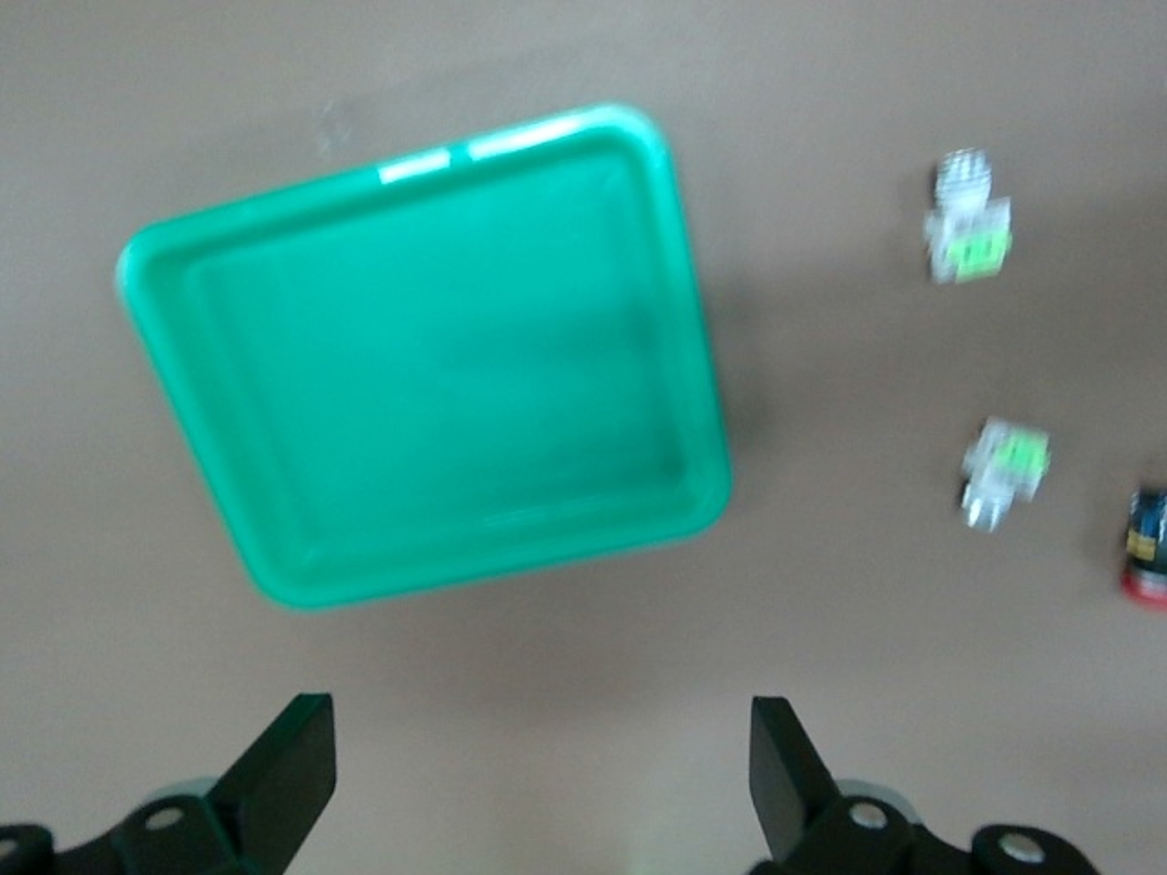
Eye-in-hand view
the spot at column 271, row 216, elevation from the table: 0.9 inches
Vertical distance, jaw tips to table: 12.1 inches
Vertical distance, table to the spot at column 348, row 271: 0.0 inches
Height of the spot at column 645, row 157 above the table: 0.9 inches
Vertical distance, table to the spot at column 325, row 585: 0.9 inches
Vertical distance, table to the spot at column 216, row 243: 0.7 inches
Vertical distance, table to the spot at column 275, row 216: 0.9 inches
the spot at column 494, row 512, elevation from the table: 0.0 inches
